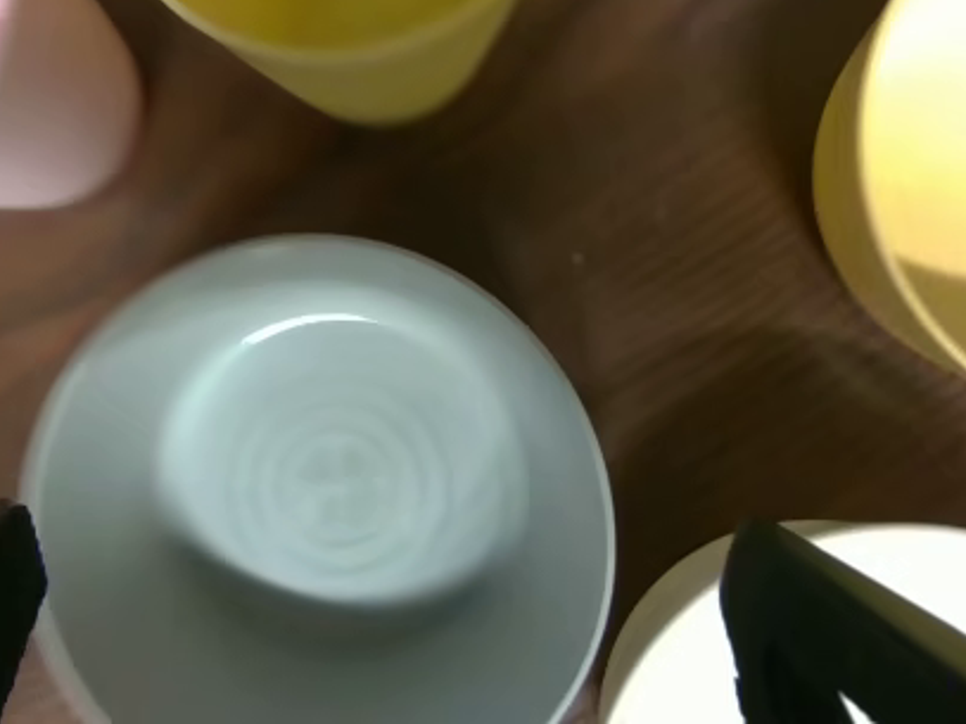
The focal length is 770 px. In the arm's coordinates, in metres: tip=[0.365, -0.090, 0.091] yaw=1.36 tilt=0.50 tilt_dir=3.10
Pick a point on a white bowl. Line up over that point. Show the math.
White bowl: pixel (316, 487)
Where the gripper would land: (408, 454)
Error right in the image ≈ -0.024 m
Error up in the image ≈ -0.009 m
Image right, in the arm's axes = (cos(yaw), sin(yaw)) = (cos(1.36), sin(1.36)) = (0.209, 0.978)
Image up, in the arm's axes = (-sin(yaw), cos(yaw)) = (-0.978, 0.209)
Move = error right × image right + error up × image up = -0.024 × (0.209, 0.978) + (-0.009) × (-0.978, 0.209) = (0.004, -0.025) m
New position = tip + move = (0.365, -0.090) + (0.004, -0.025) = (0.369, -0.115) m
Length of the move = √(0.004² + (-0.025)²) = 0.025 m
Lined up before the move (within 0.02 m)? 0.025 ≥ 0.02, so no
